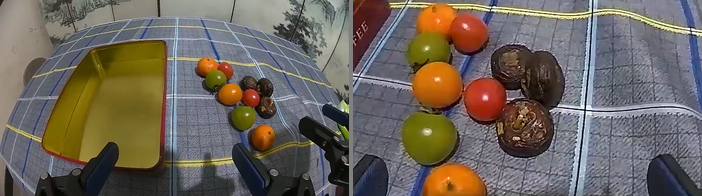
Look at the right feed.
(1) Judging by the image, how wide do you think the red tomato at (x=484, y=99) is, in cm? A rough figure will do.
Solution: I'd say 3 centimetres.
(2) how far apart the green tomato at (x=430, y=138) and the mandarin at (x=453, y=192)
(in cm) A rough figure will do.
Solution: Somewhere around 4 centimetres.
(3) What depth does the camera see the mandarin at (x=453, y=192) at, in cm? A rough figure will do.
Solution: It's 16 centimetres away.
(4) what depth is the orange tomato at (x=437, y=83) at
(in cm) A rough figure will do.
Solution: Around 22 centimetres.
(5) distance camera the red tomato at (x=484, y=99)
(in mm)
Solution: Looks like 211 millimetres.
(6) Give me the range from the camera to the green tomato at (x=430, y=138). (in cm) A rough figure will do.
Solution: Somewhere near 19 centimetres.
